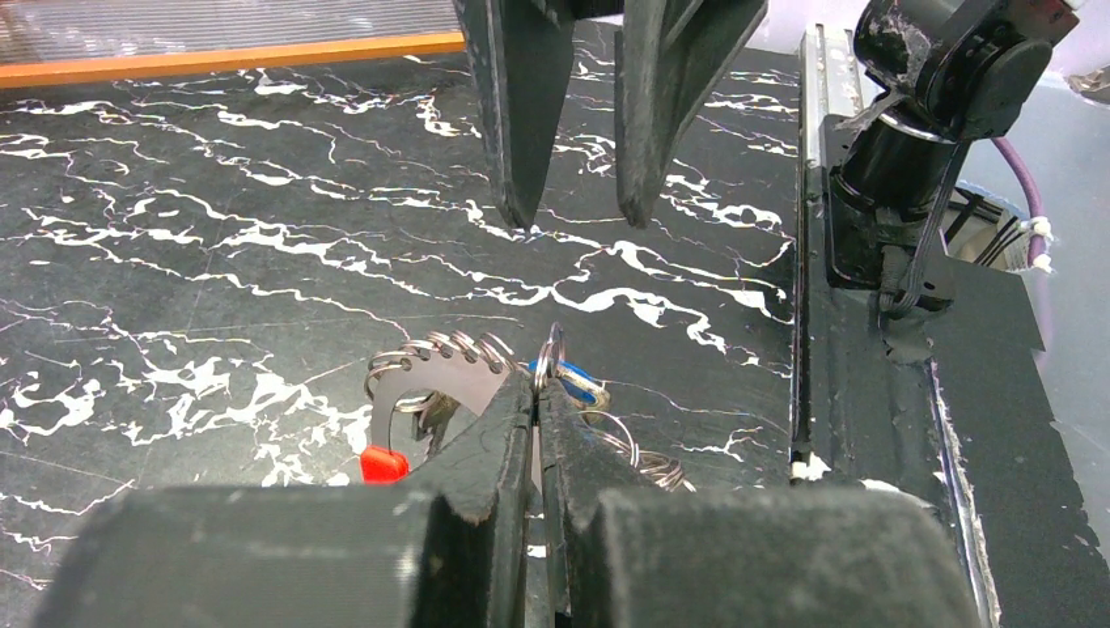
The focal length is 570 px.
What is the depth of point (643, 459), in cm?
25.2
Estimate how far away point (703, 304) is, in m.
0.317
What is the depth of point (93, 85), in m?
0.441
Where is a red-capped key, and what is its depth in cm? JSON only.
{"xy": [382, 463], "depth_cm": 18.2}
